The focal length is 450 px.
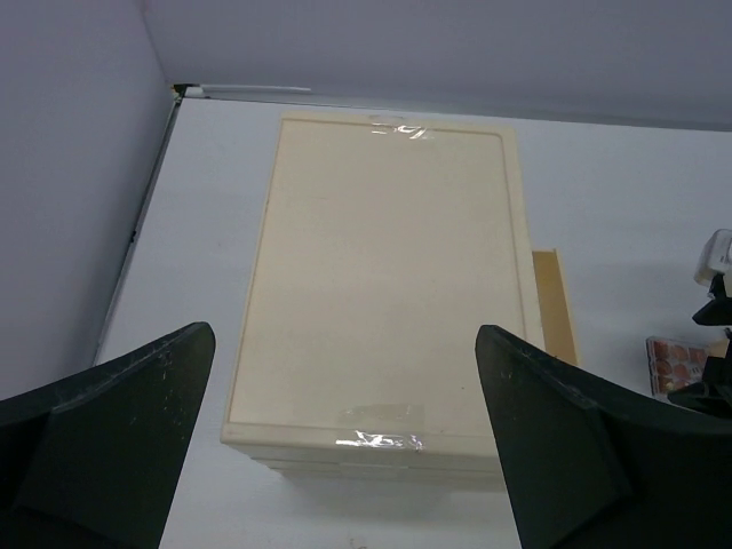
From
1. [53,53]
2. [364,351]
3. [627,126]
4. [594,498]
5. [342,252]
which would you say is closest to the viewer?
[594,498]

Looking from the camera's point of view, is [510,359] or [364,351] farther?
[364,351]

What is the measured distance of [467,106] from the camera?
2.175ft

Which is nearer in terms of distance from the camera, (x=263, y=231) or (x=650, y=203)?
(x=263, y=231)

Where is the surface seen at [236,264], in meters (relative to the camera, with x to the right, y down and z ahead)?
(-0.145, -0.020, 0.525)

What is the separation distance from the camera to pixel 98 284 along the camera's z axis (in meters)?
0.520

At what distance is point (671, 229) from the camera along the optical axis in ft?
1.827

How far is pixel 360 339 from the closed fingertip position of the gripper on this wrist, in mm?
90

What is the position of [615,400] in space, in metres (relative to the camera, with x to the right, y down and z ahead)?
(0.048, 0.022, 0.083)

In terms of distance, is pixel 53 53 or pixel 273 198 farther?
pixel 53 53

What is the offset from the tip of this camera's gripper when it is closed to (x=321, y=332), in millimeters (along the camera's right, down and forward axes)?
(-15, 10, 89)

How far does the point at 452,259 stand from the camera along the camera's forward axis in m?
0.261

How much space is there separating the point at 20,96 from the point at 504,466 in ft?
1.570

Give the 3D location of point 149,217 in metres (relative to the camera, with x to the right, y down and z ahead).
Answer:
(-0.261, -0.079, 0.552)

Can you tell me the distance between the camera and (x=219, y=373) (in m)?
0.468

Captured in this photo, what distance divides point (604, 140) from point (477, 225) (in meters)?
0.473

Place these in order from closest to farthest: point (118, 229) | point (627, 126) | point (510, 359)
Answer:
point (510, 359) < point (118, 229) < point (627, 126)

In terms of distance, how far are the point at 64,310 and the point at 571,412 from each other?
1.708 feet

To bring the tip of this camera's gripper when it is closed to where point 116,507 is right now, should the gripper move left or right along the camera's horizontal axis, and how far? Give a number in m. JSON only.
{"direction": "left", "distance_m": 0.044}

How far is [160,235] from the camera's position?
1.776ft

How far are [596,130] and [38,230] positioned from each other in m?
0.696

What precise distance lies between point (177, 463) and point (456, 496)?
0.363 m

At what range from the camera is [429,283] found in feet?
0.833

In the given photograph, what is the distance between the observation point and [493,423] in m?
0.134

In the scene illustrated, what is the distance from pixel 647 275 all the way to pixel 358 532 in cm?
43.5

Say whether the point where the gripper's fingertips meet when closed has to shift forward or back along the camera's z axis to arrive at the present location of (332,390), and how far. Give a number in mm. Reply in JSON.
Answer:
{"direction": "forward", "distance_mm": 76}

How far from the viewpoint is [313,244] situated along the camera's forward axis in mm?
262
